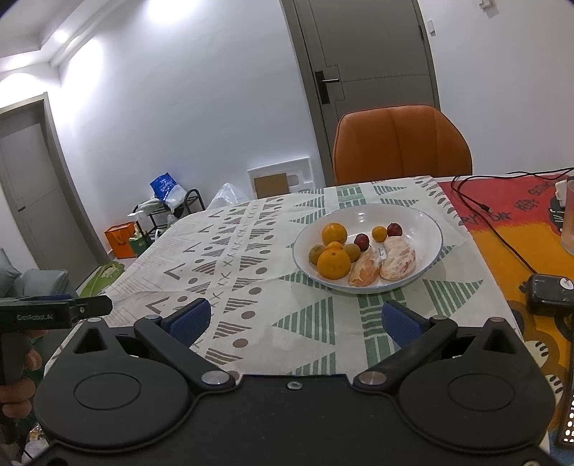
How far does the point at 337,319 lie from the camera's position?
0.29 meters

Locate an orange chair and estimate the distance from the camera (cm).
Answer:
(402, 143), 81.6 cm

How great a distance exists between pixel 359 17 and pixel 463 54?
75.0cm

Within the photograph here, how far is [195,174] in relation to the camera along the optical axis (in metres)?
2.00

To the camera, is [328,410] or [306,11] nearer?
[328,410]

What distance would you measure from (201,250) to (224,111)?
1545 millimetres

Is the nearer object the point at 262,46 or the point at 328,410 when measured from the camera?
the point at 328,410

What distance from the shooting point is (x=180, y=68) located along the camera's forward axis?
1565 mm

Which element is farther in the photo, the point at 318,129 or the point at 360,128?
the point at 318,129

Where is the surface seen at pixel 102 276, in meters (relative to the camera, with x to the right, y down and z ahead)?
(-1.940, 0.395, 2.178)

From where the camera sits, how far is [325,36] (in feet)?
4.49

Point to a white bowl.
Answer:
(423, 229)

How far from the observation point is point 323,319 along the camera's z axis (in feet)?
0.98

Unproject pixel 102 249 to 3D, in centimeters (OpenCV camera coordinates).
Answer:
(-208.8, 13.7, 237.2)

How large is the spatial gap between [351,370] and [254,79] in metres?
1.83

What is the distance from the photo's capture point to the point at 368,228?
423 mm

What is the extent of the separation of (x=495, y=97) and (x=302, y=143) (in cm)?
127.2

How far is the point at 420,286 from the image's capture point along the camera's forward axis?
301 mm

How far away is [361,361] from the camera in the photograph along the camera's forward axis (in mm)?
235
